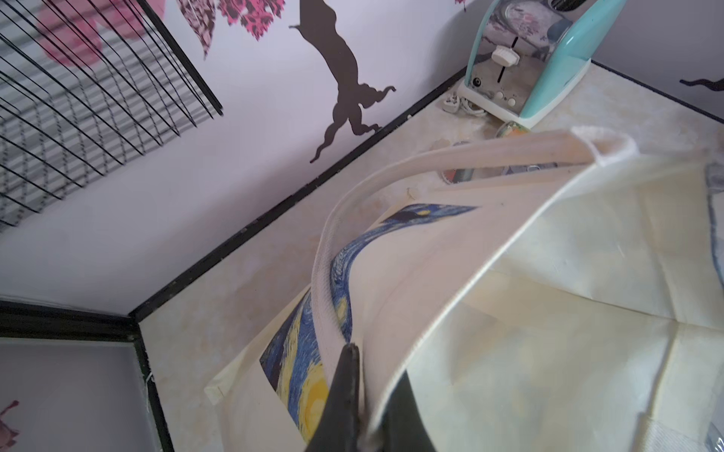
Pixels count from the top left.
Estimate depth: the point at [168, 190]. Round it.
Roughly 15 in.

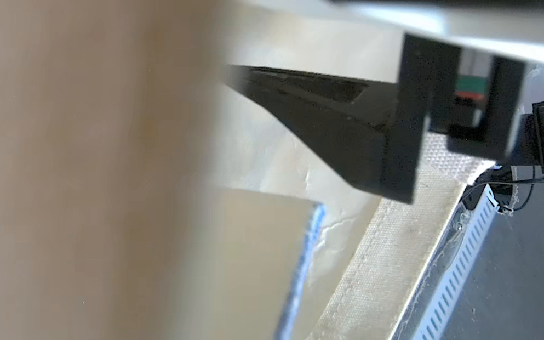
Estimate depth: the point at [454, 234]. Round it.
Roughly 20 in.

